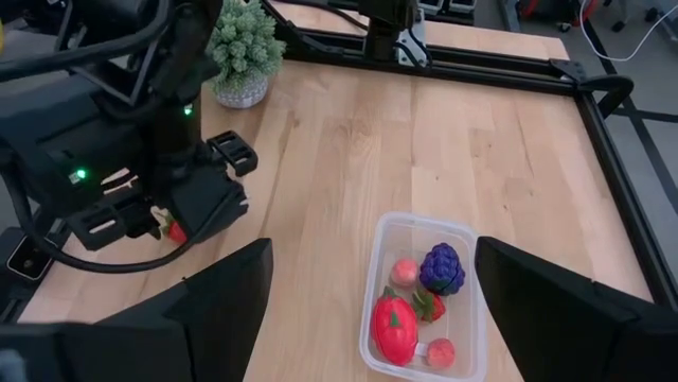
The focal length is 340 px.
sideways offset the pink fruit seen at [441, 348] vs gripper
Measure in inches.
3.7 in to the right, approximately.
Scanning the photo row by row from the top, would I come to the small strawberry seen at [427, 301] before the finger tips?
No.
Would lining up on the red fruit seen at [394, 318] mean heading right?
yes
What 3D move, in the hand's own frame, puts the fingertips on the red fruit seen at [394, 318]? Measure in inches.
Measured from the fingertips in the gripper frame, the red fruit seen at [394, 318] lies 1.7 in to the right, 7.0 in down and 7.0 in forward.
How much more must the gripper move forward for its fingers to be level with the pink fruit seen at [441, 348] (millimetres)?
Something like 179 mm.
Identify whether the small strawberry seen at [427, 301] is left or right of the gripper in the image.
For the small strawberry seen at [427, 301], it's right.
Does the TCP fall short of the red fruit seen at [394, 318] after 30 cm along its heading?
no
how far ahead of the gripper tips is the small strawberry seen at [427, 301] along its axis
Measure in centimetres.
Approximately 20.7 cm.
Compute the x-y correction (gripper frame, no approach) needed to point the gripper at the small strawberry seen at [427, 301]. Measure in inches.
The gripper should go 3.2 in to the right and 7.1 in down.
